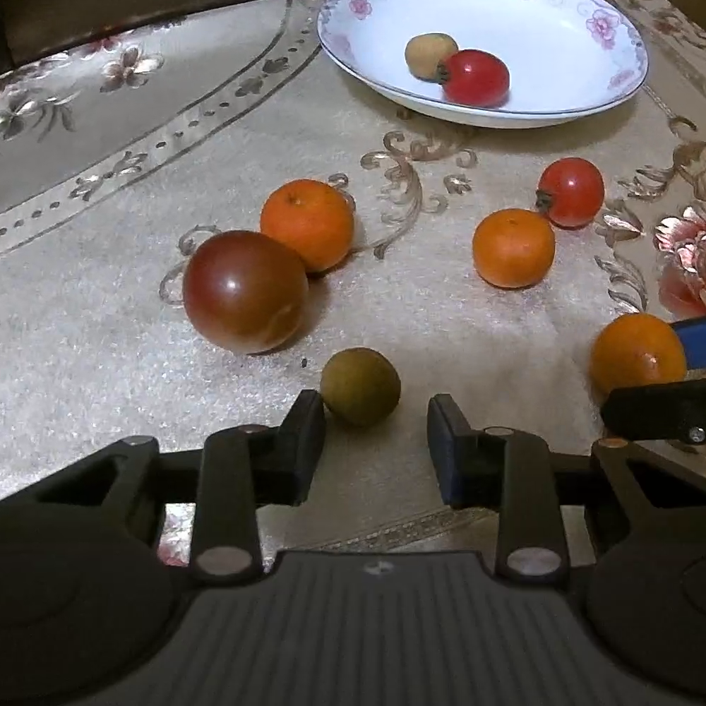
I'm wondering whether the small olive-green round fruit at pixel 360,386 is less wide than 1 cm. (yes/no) No.
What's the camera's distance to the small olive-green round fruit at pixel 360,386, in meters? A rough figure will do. 0.15
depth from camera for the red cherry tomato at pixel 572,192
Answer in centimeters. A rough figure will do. 20
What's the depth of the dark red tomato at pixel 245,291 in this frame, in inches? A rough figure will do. 6
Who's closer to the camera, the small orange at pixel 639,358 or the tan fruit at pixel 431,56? small orange
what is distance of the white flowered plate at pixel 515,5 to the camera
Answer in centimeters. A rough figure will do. 30
